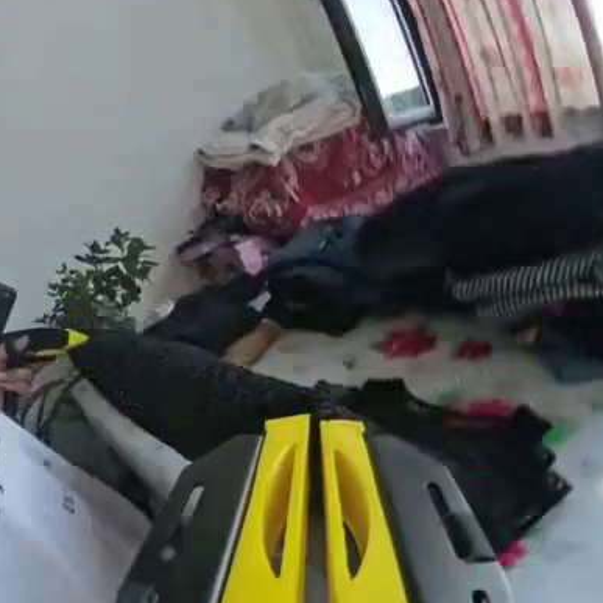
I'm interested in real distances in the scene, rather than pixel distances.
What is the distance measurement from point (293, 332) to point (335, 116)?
3.991 feet

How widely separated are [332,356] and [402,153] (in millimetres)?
1550

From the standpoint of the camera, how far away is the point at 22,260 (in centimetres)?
171.8

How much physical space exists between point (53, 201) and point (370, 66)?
156.7cm

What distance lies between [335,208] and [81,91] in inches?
51.71

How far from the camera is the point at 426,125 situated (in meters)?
2.401

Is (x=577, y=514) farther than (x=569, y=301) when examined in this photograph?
No

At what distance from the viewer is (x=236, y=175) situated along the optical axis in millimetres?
2082

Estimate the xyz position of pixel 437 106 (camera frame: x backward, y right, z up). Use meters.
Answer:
(-2.307, 0.717, 1.092)

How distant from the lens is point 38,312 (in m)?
1.736

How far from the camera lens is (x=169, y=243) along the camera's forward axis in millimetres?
2108

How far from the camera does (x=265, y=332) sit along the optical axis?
136.4 cm

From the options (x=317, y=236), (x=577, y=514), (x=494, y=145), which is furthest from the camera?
(x=494, y=145)

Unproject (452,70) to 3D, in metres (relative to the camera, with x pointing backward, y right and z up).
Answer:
(-2.076, 0.736, 1.200)

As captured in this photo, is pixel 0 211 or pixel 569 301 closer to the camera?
pixel 569 301

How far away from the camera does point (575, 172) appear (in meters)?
0.703

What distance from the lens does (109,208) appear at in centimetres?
195.6

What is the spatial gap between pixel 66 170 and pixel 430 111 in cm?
184.9

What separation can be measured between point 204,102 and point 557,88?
166.5 centimetres

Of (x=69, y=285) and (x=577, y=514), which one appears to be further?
(x=69, y=285)

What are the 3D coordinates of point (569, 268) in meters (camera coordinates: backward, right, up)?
(-0.730, 0.480, 0.085)

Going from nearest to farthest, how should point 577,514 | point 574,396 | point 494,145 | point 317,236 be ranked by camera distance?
point 577,514 → point 574,396 → point 317,236 → point 494,145

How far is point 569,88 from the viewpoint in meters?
1.711
